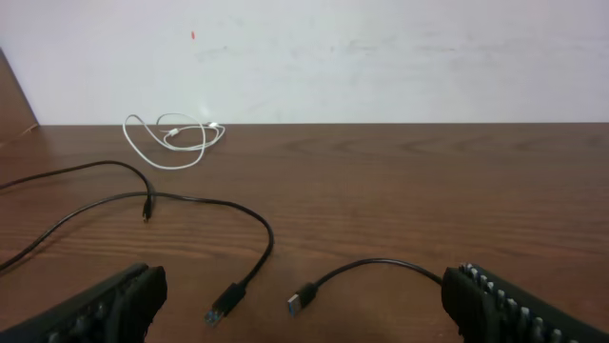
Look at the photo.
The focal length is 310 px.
The fingertips will meet the smaller plug at 303,296 after a gripper-frame move of 0.3 centimeters to the left, 14.5 centimeters down and 12.5 centimeters forward.
